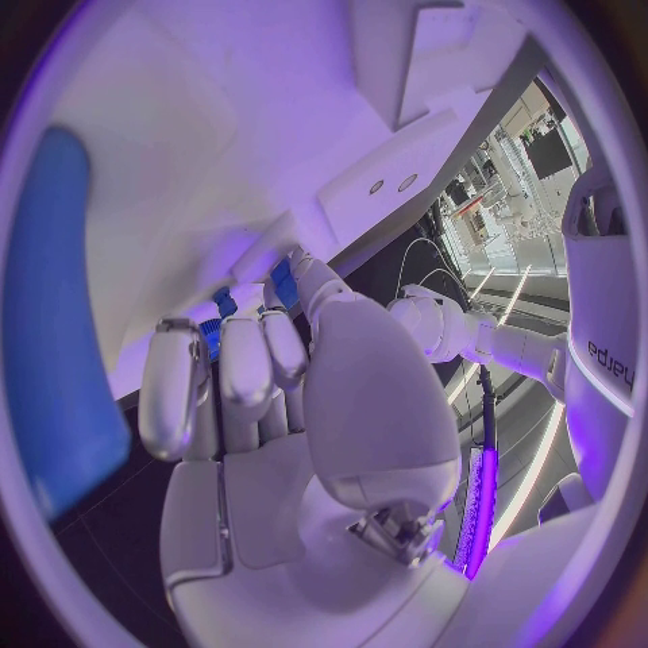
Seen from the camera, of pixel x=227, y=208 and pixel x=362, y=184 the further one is pixel x=362, y=184.
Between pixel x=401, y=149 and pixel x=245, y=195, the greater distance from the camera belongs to pixel x=401, y=149.
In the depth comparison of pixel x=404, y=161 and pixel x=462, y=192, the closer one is pixel x=404, y=161.
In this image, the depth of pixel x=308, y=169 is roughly 7.7 centimetres.
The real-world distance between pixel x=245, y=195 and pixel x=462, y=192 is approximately 330.5 centimetres.
